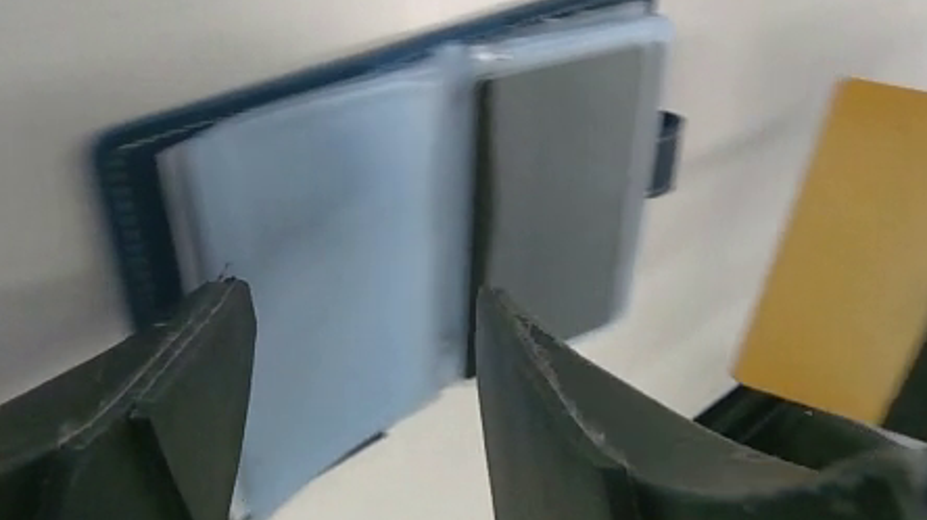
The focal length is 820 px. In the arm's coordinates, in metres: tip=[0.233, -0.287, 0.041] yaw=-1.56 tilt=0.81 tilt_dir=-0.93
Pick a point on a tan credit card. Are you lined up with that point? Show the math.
Tan credit card: pixel (915, 224)
Where the gripper would land if lowered straight down: (279, 240)
Gap right in the picture ~ 0.108 m
Gap up in the picture ~ 0.001 m
Picture right, in the arm's axes = (cos(yaw), sin(yaw)) = (cos(-1.56), sin(-1.56)) = (0.011, -1.000)
Picture up, in the arm's axes = (-sin(yaw), cos(yaw)) = (1.000, 0.011)
Move = gap right * picture right + gap up * picture up = 0.108 * (0.011, -1.000) + 0.001 * (1.000, 0.011) = (0.002, -0.108) m
Goal = tip + move = (0.233, -0.287) + (0.002, -0.108) = (0.235, -0.395) m
Distance to move = sqrt(0.002**2 + (-0.108)**2) = 0.108 m
Lined up (within 0.02 m)? 0.108 >= 0.02, so no
